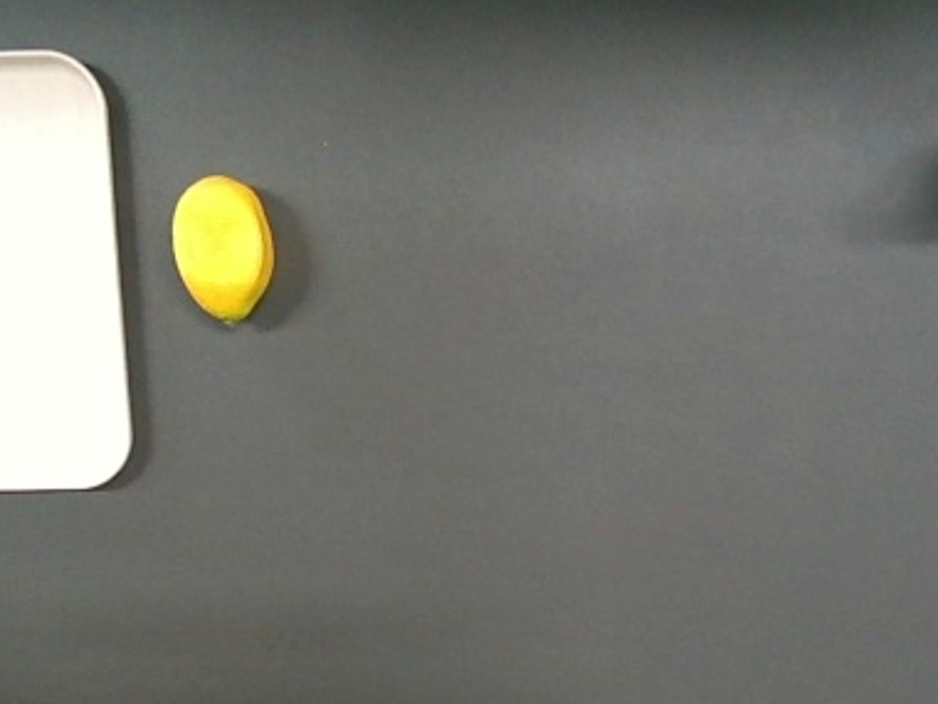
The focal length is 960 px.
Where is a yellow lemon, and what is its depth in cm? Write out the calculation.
Pixel: (220, 218)
Edge pixels: (223, 176), (223, 319)
Apparent size = 319 - 176 = 143 px
Actual size ≈ 8.4 cm
Distance = focal length × actual size / apparent size = 960 × 8.4 / 143 = 56.4 cm
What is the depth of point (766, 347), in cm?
61.4
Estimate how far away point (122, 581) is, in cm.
62.5
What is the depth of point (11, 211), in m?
0.59
